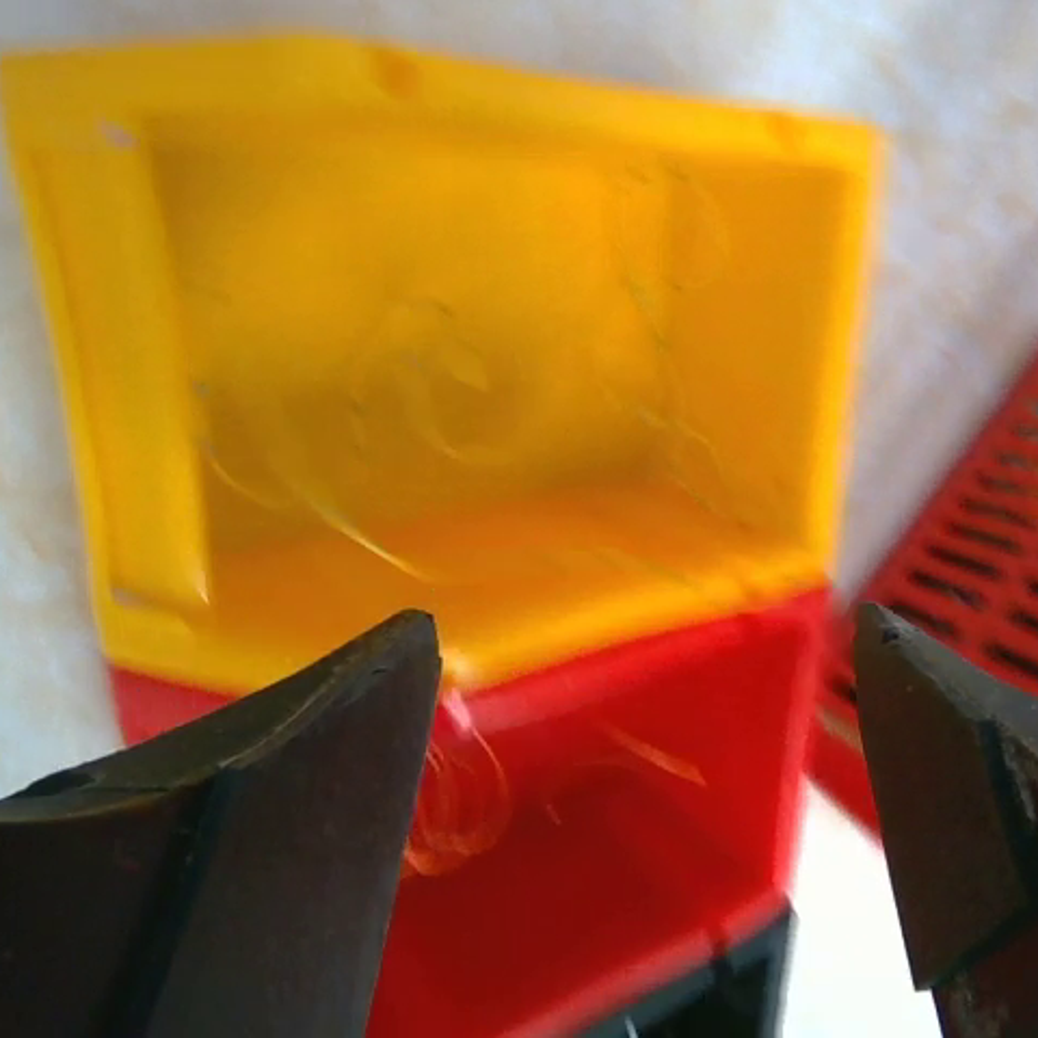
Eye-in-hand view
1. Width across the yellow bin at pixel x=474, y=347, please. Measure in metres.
0.115 metres
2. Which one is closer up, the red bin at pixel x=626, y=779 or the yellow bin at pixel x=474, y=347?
The yellow bin
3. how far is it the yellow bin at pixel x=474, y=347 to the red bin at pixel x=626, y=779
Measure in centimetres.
17.1 centimetres
